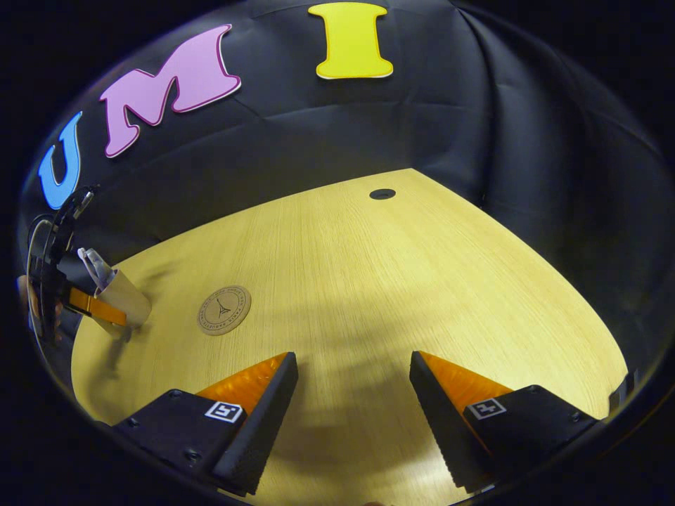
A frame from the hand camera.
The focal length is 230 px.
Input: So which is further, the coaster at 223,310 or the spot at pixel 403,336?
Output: the coaster at 223,310
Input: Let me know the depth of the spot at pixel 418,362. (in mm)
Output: 123 millimeters
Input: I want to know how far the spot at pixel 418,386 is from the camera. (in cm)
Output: 11 centimeters
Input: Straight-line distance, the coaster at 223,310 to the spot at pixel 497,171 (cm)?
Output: 66 centimeters
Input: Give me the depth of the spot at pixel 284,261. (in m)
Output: 0.34 meters
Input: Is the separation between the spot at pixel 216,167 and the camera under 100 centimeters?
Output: yes
